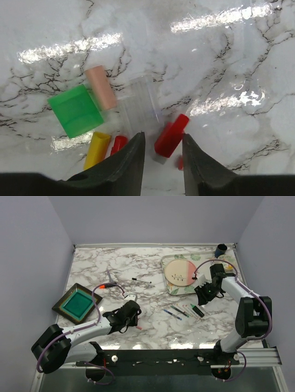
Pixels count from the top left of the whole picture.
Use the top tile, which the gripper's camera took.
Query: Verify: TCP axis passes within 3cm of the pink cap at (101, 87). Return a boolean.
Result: false
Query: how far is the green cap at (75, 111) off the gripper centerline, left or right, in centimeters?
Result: left 5.9cm
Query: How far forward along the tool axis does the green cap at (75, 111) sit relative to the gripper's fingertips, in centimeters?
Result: 0.9cm
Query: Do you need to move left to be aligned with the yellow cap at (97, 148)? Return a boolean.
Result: true
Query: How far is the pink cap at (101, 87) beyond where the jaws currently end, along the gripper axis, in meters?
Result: 0.024m
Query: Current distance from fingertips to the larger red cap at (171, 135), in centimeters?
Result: 1.0cm
